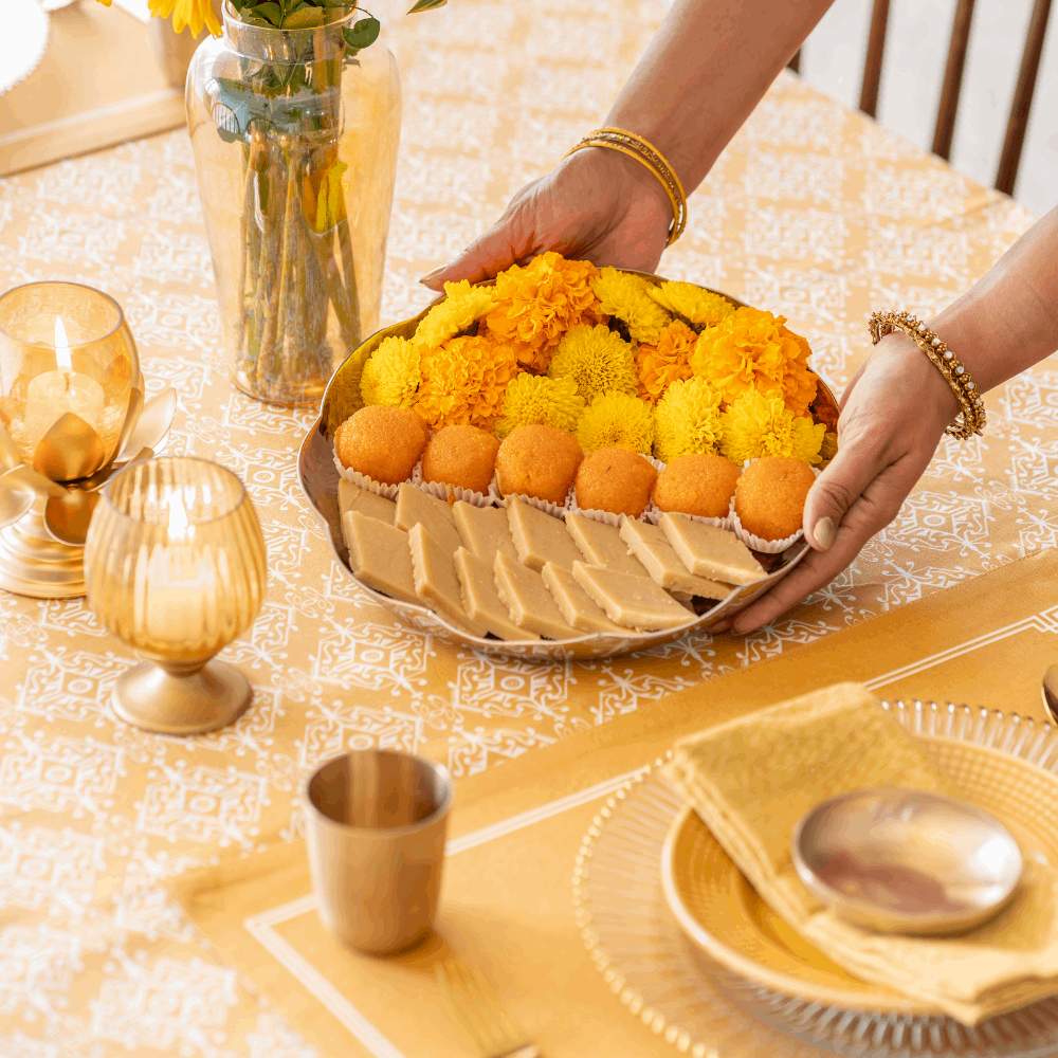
distance from camera to the gold-rimmed plate at <433, 623>?
Answer:
The depth is 99.1 cm.
Give the depth of the glass candle holder at <176, 589> relative to the camera.
Answer:
Somewhere near 90.6 cm.
What is the distance between the camera and the pale yellow barfi slice at <667, 562>?
Answer:
Maybe 102.5 cm.
